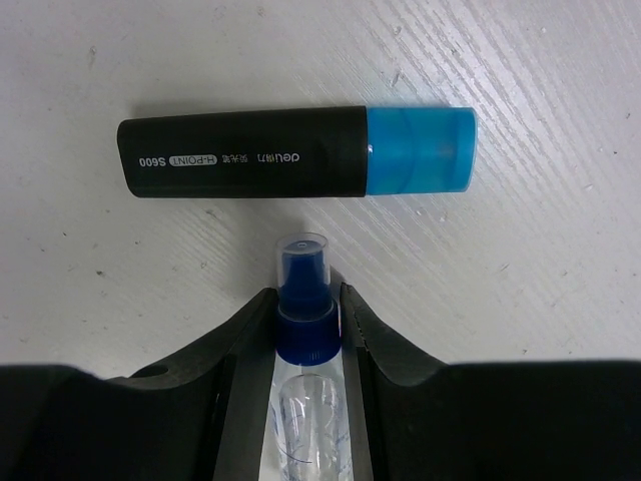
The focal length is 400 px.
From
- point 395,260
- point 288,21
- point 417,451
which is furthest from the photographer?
point 395,260

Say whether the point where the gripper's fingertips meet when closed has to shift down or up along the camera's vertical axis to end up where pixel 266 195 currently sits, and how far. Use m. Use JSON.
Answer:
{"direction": "up", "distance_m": 0.034}

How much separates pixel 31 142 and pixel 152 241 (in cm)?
4.7

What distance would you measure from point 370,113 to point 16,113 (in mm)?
107

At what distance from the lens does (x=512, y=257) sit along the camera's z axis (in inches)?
5.87

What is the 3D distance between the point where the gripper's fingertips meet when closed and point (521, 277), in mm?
83

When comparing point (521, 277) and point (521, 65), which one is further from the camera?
point (521, 277)

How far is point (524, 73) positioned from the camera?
122mm

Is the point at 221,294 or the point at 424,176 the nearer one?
the point at 424,176

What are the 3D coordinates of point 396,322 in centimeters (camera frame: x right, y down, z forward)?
(3.0, 3.2, 15.9)

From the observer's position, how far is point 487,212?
141 mm

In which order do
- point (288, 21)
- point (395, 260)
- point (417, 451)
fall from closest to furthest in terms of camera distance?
point (417, 451) < point (288, 21) < point (395, 260)

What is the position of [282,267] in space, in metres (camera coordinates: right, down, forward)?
(-0.013, 0.008, 0.129)

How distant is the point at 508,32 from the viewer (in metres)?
0.12

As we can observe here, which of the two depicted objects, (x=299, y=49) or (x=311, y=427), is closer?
(x=299, y=49)

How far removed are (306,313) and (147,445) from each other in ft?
0.27

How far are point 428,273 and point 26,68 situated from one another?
5.72 inches

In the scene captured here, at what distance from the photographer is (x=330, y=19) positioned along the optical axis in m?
0.11

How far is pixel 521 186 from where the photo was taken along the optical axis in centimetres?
13.7

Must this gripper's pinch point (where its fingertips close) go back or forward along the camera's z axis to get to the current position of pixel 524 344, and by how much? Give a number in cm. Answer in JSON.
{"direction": "forward", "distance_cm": 1.8}

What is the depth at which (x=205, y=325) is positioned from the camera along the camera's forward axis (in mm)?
155

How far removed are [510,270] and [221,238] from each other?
10.9 cm

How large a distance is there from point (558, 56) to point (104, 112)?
0.460 feet

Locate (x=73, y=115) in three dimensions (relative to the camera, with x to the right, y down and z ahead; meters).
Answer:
(-0.076, -0.039, 0.120)

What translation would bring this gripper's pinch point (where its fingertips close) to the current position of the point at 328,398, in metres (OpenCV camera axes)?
(0.007, 0.040, 0.002)

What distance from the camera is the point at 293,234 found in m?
0.14

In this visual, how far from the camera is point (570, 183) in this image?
0.14 meters
